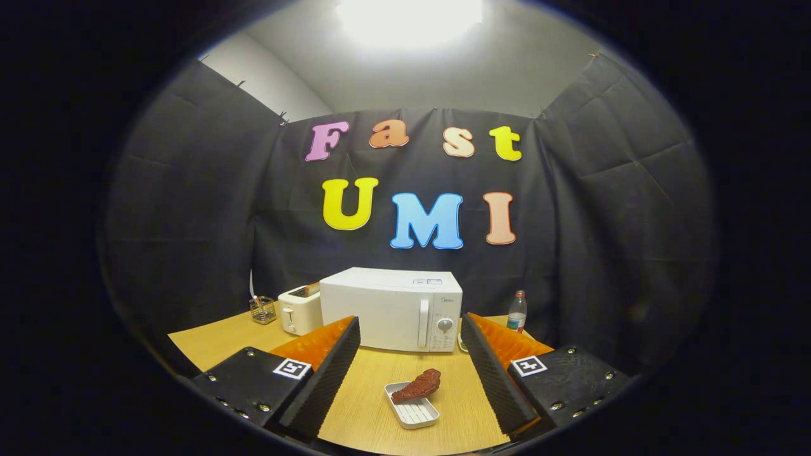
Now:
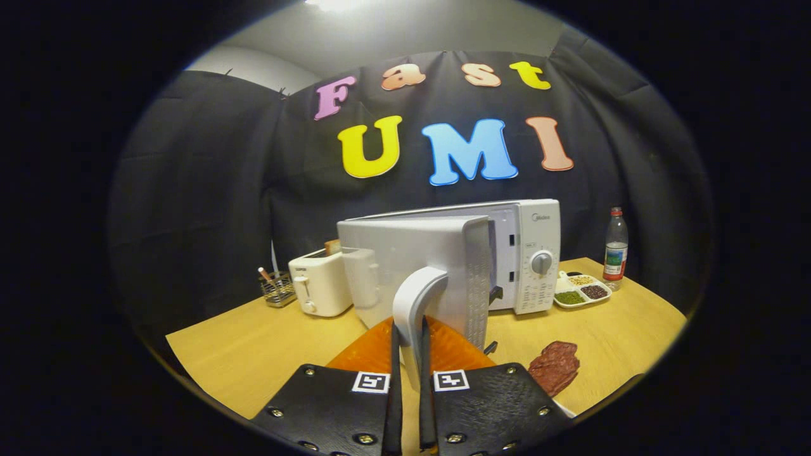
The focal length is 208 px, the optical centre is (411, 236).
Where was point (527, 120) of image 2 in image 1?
[484, 195]
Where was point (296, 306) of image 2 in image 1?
[278, 325]
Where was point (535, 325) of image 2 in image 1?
[441, 359]
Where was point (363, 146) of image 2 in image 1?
[342, 201]
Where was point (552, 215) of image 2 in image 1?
[455, 299]
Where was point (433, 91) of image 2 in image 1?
[411, 156]
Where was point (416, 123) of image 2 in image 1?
[389, 188]
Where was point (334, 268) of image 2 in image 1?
[312, 306]
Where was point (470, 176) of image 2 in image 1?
[423, 244]
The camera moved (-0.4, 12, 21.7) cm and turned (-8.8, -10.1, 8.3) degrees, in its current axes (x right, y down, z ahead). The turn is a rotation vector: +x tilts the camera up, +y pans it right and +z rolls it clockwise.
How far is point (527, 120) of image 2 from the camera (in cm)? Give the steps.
Same point in image 1: (484, 195)
Lens distortion: too large to triangulate
Depth ≈ 63.7 cm
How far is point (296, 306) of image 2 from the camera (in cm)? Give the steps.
Same point in image 1: (278, 325)
Lens distortion: too large to triangulate
Depth ≈ 50.5 cm
